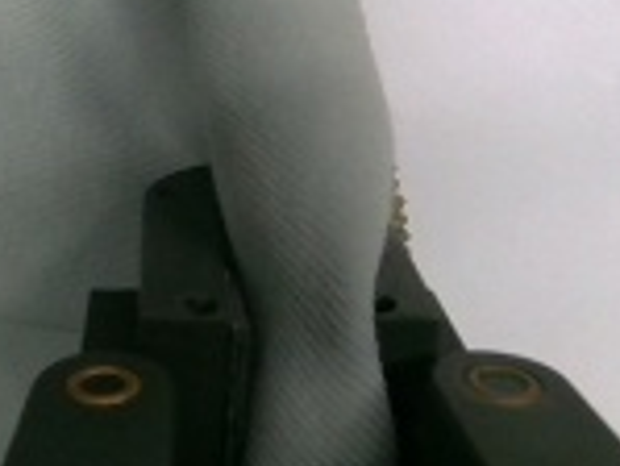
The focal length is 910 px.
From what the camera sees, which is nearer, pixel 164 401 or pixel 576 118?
pixel 164 401

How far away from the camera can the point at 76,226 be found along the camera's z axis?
0.13m

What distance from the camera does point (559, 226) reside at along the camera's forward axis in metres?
0.30

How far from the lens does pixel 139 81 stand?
0.11m

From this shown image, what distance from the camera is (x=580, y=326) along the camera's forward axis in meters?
0.31

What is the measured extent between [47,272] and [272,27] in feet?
0.20

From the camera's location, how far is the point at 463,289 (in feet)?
0.97

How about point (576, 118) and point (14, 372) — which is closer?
point (14, 372)

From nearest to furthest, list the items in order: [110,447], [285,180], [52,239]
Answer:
[110,447], [285,180], [52,239]

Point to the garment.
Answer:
[110, 68]

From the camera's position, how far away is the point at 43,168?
12.4cm

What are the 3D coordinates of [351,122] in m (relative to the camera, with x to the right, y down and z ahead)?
(0.004, -0.011, 0.093)

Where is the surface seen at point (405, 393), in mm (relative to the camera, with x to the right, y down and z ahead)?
(8, 15, 86)

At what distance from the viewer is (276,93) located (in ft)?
0.30

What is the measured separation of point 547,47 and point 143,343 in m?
0.24

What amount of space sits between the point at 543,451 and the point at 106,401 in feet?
0.11

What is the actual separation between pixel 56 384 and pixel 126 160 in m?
0.05

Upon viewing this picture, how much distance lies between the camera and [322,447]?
8.2cm
